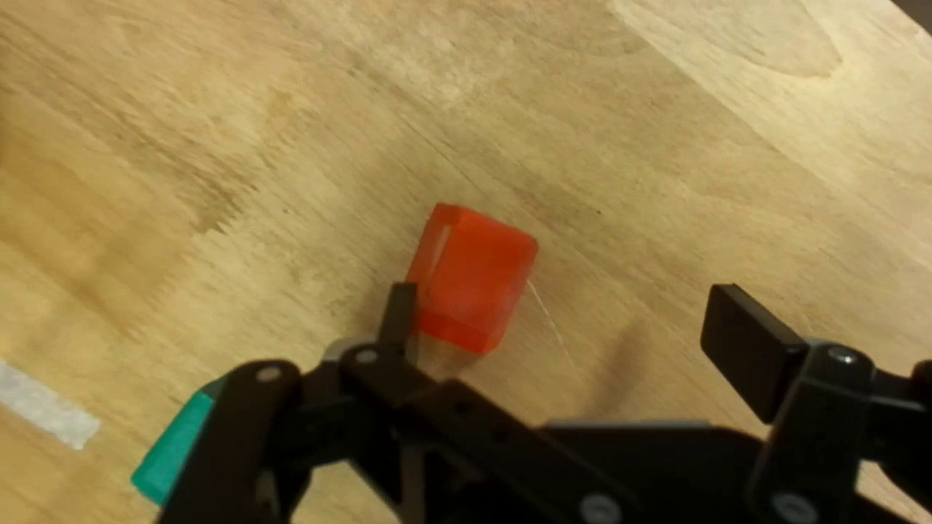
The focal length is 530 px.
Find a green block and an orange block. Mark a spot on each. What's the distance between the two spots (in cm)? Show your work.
Green block: at (173, 450), depth ~ 15.6 cm
Orange block: at (477, 276), depth ~ 16.8 cm
Offset in the image plane ~ 10.2 cm
Depth offset = 16.8 - 15.6 = 1.2 cm
Distance = sqrt(offset in the image plane**2 + depth offset**2) = sqrt(10.2**2 + 1.2**2) = 10.3 cm
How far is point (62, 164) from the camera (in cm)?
18.4
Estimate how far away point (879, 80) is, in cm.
20.7
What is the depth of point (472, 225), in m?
0.168
